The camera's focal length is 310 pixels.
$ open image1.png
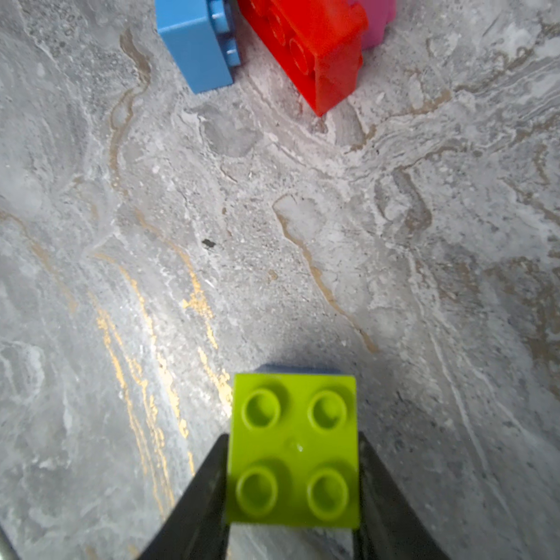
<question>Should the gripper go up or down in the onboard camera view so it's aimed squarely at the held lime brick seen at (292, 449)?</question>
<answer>Up.</answer>
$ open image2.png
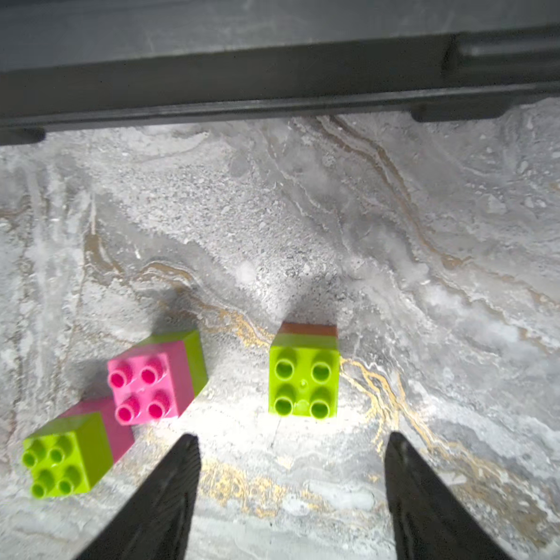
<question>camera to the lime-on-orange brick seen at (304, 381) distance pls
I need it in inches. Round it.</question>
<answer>6 inches.</answer>
